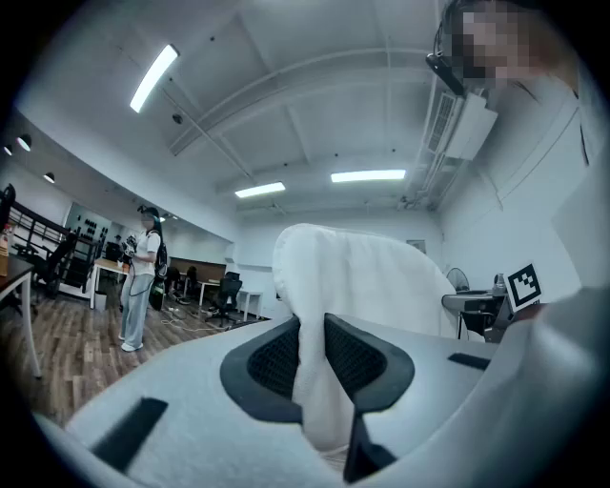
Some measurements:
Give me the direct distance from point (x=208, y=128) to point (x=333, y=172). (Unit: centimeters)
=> 232
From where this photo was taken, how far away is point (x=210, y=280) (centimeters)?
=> 411
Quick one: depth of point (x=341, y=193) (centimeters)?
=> 323
